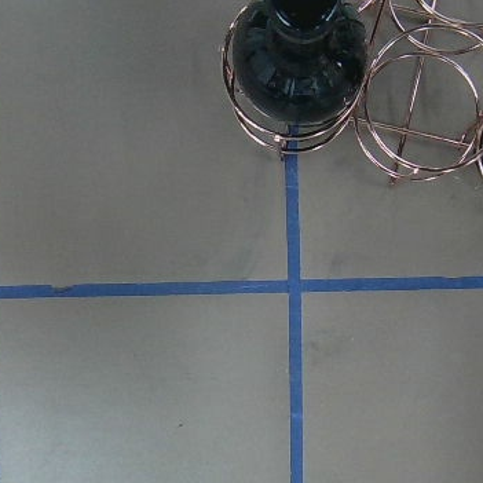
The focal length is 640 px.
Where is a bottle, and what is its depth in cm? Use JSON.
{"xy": [297, 41], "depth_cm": 24.3}
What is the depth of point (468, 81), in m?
0.47
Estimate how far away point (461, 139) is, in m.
0.49
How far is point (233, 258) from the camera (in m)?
0.49
